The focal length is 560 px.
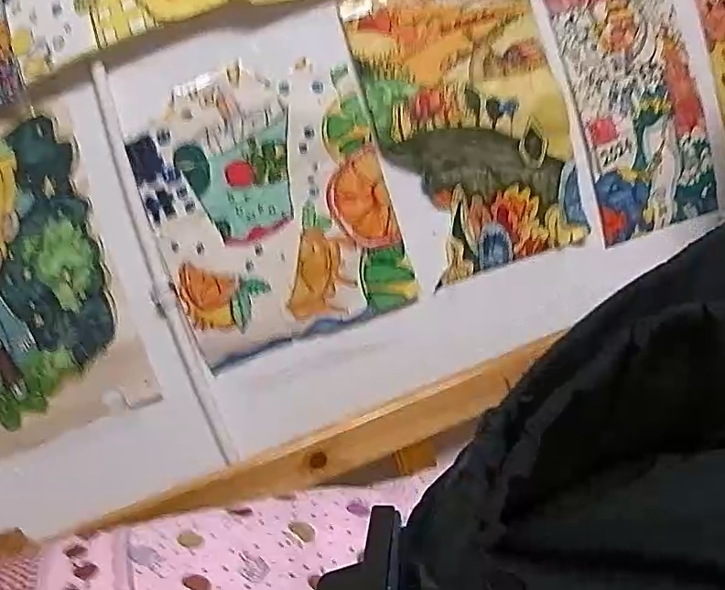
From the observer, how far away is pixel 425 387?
2.088ft

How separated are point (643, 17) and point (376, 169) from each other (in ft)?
1.573

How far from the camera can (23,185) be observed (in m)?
0.537

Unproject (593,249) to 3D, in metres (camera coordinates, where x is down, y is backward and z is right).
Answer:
(-0.068, -0.727, 0.309)

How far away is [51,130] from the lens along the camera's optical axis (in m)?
0.537

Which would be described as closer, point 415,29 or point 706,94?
point 415,29

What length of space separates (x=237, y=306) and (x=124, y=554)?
0.318 meters

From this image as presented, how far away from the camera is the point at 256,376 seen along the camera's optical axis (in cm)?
63.6

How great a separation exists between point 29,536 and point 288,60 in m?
0.640

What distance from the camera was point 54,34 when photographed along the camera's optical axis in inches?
19.82

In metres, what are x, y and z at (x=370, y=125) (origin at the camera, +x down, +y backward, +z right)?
(-0.192, -0.629, 0.006)

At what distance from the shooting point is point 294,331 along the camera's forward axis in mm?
639

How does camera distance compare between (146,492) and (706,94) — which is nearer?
(146,492)

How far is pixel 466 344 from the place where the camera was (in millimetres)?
697

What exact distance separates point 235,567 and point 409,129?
491 mm

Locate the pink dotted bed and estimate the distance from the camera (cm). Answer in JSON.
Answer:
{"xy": [205, 568], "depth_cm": 35.5}

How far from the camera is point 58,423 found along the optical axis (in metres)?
0.580

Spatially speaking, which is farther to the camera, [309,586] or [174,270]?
[174,270]
